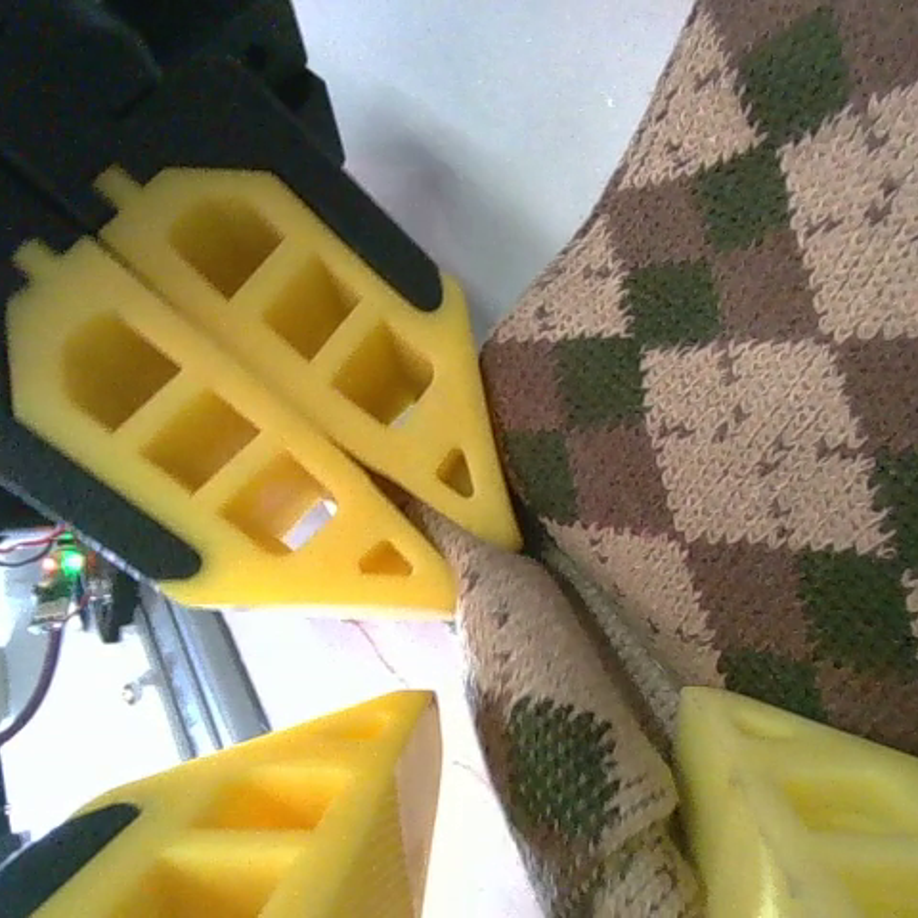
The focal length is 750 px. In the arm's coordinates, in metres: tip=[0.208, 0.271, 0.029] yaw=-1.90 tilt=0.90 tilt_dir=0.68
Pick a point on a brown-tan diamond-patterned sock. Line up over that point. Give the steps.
Brown-tan diamond-patterned sock: pixel (829, 393)
Spot straight below the gripper: (561, 727)
Offset right in the picture ≈ 0.028 m
Offset up in the picture ≈ 0.041 m
Picture right, in the arm's axes = (cos(yaw), sin(yaw)) = (cos(-1.90), sin(-1.90)) = (-0.323, -0.946)
Picture up, in the arm's axes = (-sin(yaw), cos(yaw)) = (0.946, -0.323)
Move = offset right * picture right + offset up * picture up = 0.028 * (-0.323, -0.946) + 0.041 * (0.946, -0.323) = (0.030, -0.040) m
Goal = tip + move = (0.208, 0.271) + (0.030, -0.040) = (0.238, 0.231) m
Distance to move = sqrt(0.030^2 + (-0.040)^2) = 0.050 m
Lined up to begin with (within 0.02 m)? 0.050 >= 0.02, so no
